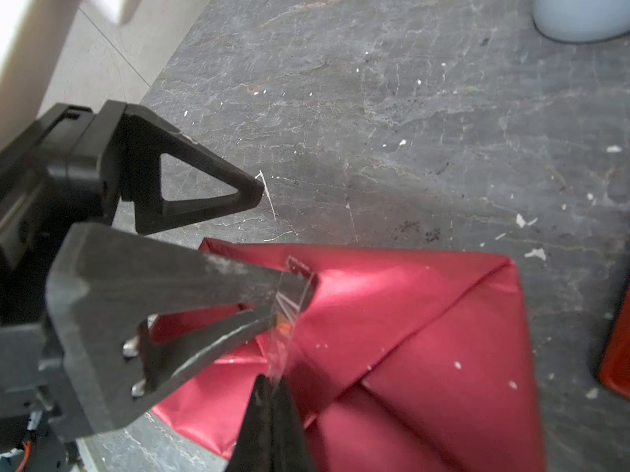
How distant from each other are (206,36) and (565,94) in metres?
0.510

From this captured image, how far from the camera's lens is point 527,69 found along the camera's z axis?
26.5 cm

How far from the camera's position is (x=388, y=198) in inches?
10.11

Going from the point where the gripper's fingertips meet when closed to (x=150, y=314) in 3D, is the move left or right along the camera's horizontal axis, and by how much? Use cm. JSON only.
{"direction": "left", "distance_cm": 2.8}

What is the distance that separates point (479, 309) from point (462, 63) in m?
0.278

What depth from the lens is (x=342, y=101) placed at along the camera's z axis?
31.2cm

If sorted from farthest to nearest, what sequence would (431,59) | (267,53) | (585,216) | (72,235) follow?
(267,53) > (431,59) > (585,216) > (72,235)

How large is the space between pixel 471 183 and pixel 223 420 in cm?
24.2

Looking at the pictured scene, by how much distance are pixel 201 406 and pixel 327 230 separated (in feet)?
0.606

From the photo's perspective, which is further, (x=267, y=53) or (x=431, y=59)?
(x=267, y=53)

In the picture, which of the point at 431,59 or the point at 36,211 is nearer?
the point at 36,211

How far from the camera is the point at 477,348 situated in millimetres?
87

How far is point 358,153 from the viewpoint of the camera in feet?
0.926

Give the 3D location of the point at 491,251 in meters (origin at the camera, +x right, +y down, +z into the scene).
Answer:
(0.129, 0.011, 0.220)

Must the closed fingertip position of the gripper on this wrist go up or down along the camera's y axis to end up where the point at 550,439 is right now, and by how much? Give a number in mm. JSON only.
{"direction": "down", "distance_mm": 60}

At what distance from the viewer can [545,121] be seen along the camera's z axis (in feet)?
0.803

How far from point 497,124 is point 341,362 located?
252 millimetres

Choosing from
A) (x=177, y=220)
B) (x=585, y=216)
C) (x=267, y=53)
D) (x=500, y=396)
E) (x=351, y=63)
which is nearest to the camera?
(x=500, y=396)

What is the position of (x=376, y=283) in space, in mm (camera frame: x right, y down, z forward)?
(21, 16, 101)

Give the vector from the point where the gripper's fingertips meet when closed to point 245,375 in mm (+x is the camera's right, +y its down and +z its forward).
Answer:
(-12, 2, 10)

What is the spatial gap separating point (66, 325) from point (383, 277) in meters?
0.094

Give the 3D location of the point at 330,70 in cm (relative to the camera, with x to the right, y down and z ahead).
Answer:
(1.6, -19.2, 33.6)

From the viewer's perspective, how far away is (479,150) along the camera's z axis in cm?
25.0

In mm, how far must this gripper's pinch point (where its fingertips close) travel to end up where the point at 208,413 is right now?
29

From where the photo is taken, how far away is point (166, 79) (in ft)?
1.497

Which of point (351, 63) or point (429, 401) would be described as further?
point (351, 63)

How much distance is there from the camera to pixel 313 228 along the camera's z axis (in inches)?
10.47
